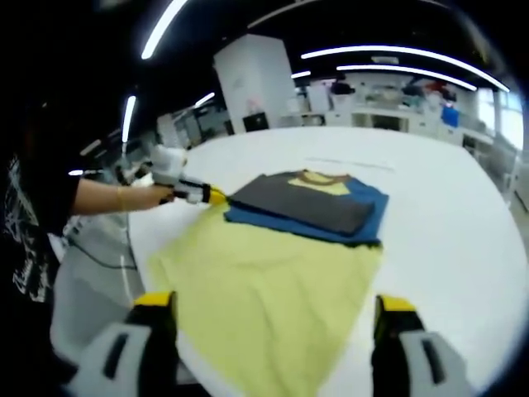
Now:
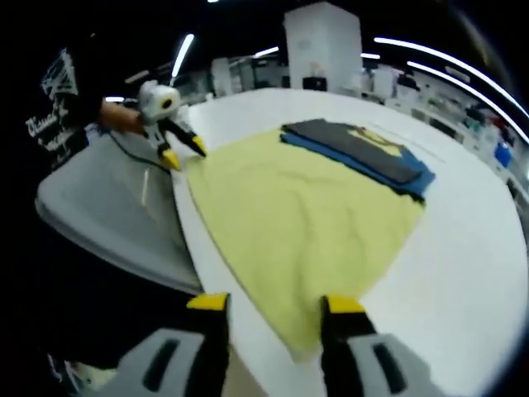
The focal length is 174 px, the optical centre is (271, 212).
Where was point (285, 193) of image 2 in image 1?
[241, 289]
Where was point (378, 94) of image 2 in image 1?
[317, 111]
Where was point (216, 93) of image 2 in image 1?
hidden
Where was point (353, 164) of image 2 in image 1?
[300, 229]
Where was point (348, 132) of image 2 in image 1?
[290, 183]
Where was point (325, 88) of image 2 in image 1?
[266, 124]
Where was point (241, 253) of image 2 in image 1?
[221, 354]
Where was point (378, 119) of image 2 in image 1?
[319, 148]
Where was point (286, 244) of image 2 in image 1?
[253, 341]
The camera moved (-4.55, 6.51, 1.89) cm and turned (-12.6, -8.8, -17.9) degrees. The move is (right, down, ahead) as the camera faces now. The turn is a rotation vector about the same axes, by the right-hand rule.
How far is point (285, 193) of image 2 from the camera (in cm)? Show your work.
Match in image 1: (241, 289)
Lens distortion: too large to triangulate
Estimated depth ≈ 21.5 cm
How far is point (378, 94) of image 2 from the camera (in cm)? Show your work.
Match in image 1: (317, 111)
Lens distortion: too large to triangulate
Estimated depth ≈ 166.1 cm
